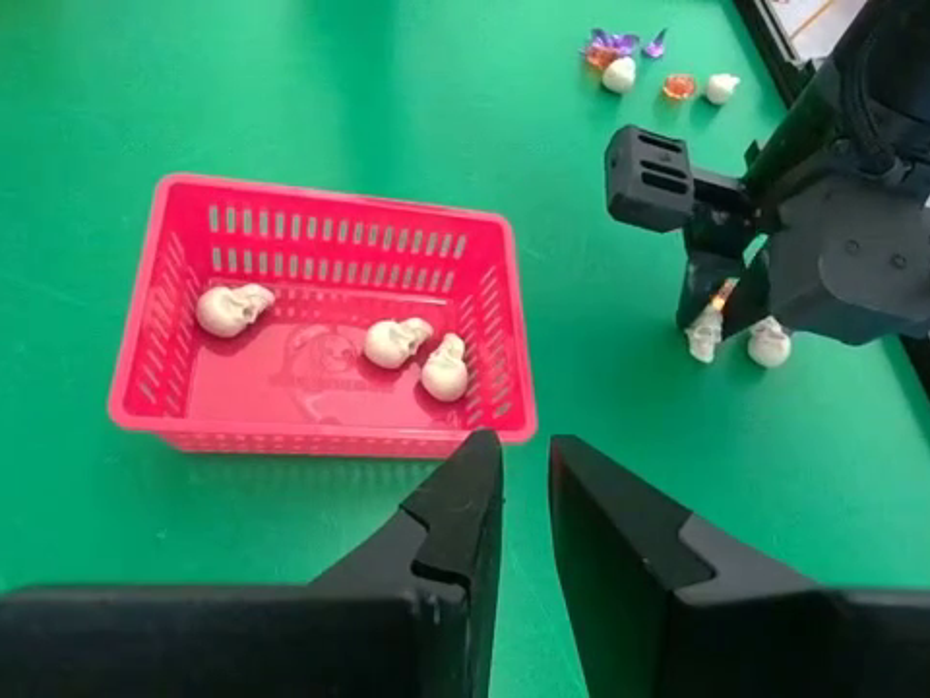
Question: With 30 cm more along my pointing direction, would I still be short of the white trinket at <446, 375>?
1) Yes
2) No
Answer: 2)

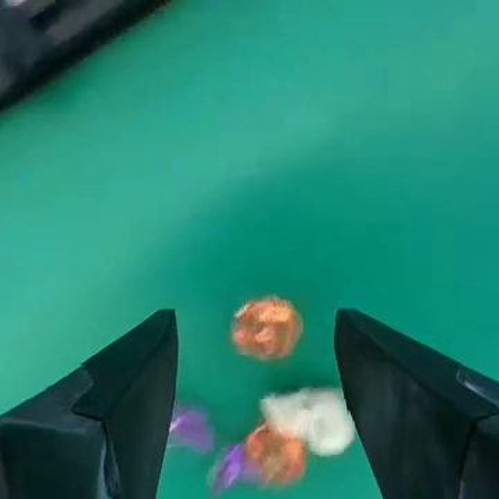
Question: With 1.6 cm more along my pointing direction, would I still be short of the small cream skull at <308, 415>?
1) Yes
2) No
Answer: 1)

